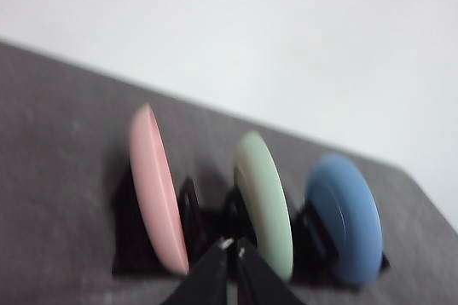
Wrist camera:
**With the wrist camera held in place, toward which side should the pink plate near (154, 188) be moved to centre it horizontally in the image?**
Right

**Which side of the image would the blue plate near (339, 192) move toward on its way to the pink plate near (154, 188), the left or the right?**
Left

